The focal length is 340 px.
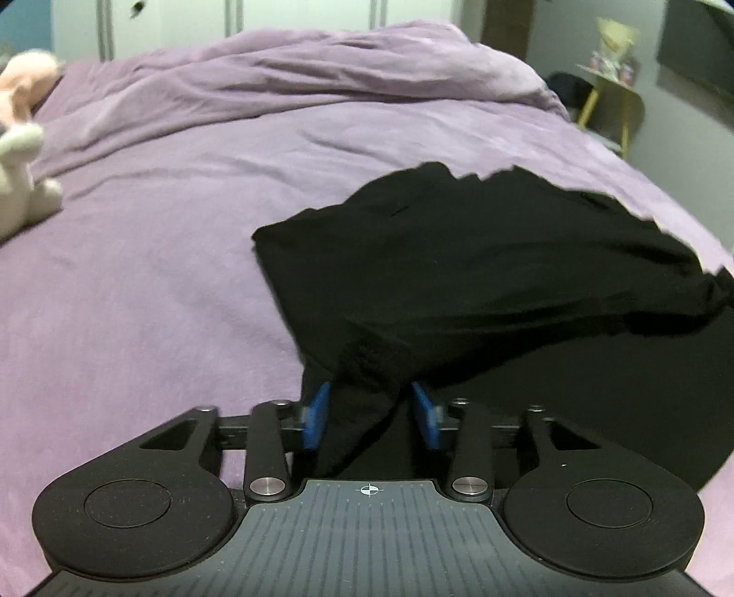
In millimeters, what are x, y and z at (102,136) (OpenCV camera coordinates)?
(-501, -317, 443)

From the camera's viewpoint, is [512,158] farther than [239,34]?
No

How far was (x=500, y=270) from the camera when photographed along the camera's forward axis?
221 millimetres

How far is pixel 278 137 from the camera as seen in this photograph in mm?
449

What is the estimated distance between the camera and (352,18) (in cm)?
140.7

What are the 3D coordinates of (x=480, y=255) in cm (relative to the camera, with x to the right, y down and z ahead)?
(8.3, -3.5, 23.8)

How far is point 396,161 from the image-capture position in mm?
381

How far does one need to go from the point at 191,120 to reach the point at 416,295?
56.8cm

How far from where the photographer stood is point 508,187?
0.327m

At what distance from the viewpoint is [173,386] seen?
0.556ft

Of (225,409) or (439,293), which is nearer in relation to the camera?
(225,409)

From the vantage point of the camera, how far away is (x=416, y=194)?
302 millimetres

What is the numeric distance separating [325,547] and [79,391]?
0.687ft

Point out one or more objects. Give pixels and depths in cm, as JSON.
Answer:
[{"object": "purple bed cover", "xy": [138, 299], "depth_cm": 21.5}, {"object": "black garment", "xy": [482, 257], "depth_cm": 23.4}]

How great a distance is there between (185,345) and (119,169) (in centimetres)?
40.1

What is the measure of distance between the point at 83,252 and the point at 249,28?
1.830m

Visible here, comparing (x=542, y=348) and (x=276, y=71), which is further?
(x=276, y=71)

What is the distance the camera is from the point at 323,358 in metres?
0.177
